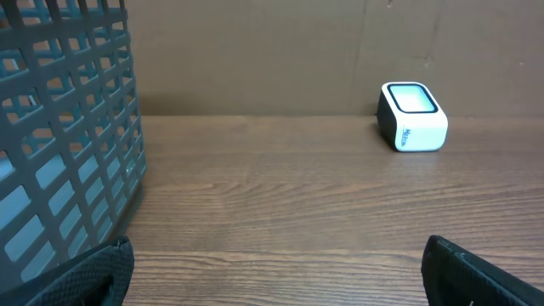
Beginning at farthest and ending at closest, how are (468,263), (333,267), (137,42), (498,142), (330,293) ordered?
(137,42) > (498,142) > (333,267) > (330,293) > (468,263)

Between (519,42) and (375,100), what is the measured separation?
0.294m

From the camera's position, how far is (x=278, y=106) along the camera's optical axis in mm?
626

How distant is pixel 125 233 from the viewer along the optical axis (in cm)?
32.3

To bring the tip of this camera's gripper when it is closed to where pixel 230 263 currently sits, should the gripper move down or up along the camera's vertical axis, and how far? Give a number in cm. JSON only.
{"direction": "down", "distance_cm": 8.1}

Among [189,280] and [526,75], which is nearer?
[189,280]

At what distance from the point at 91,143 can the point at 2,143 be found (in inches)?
3.24

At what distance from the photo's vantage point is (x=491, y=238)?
315 millimetres

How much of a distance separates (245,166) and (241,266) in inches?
7.41

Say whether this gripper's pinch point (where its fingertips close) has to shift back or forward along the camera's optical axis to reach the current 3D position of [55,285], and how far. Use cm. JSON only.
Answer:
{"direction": "back", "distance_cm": 3.1}

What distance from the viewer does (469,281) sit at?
68 mm

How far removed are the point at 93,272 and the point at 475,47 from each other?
70.7 cm

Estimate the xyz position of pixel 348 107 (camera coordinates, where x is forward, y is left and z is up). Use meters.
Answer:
(0.621, -0.170, 0.105)

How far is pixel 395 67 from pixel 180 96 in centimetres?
47.1

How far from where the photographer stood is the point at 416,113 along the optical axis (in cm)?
46.7

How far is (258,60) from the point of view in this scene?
0.578m

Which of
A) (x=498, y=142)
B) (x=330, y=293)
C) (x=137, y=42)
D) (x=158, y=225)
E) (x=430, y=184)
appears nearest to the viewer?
(x=330, y=293)

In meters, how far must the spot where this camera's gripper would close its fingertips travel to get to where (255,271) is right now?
0.203

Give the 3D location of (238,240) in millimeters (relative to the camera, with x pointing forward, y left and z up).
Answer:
(313, 40, -99)

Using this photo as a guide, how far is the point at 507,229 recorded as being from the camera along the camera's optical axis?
1.071ft

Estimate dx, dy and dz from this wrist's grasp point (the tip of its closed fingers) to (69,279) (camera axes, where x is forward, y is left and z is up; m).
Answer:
(-0.028, 0.049, 0.003)

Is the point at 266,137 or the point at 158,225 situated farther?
the point at 266,137

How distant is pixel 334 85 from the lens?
0.598 metres

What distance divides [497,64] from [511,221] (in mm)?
394

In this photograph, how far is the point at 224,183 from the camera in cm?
40.7

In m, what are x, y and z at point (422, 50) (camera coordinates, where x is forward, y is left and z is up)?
(0.558, -0.303, 0.211)

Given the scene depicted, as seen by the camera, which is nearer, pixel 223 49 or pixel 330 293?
pixel 330 293
